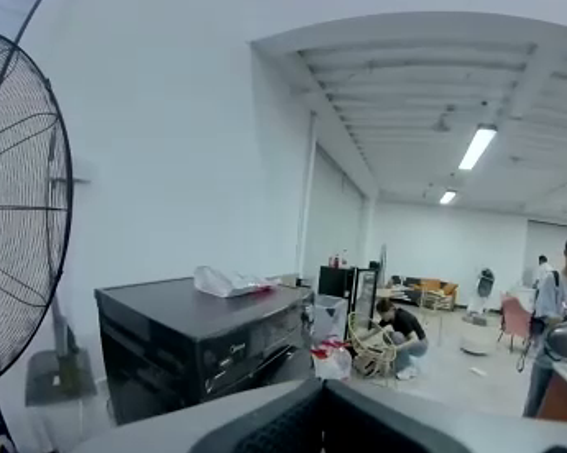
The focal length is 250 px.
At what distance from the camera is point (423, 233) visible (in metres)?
5.466

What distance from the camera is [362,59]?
195.7 centimetres

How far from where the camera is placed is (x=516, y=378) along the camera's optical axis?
73.50 inches

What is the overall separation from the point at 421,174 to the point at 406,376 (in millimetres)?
4087

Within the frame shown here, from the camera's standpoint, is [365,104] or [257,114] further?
[365,104]

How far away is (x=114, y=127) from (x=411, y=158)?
4330 mm

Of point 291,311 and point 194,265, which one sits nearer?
point 291,311

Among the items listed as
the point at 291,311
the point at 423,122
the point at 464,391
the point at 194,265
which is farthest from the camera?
the point at 423,122

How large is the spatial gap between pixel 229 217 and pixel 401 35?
1.639 m

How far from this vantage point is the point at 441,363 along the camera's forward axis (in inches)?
97.77

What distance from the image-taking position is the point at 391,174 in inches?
204.69

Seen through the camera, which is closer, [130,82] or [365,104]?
[130,82]

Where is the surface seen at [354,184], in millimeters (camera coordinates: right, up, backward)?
(1499, 927, -5209)

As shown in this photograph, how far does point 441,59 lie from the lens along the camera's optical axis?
65.42 inches

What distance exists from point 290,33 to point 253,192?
3.775 feet

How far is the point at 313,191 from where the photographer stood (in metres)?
3.276

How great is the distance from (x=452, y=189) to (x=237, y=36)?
450.6 centimetres

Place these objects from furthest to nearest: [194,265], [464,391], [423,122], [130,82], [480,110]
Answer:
[423,122]
[480,110]
[464,391]
[194,265]
[130,82]

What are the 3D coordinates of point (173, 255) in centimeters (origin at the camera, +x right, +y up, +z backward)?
(-58.4, -14.2, -128.4)

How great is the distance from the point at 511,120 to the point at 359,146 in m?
2.416

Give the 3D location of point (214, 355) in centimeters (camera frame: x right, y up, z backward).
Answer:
(-15.1, -26.5, -47.9)

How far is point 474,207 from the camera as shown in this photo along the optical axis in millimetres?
5025

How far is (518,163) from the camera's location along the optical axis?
290.1cm
